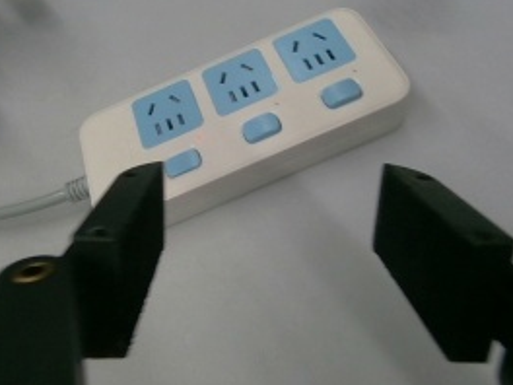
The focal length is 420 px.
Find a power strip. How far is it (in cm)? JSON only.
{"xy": [265, 111], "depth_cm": 21.1}
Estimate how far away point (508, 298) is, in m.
0.07
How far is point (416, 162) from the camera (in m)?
0.21
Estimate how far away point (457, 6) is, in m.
0.25
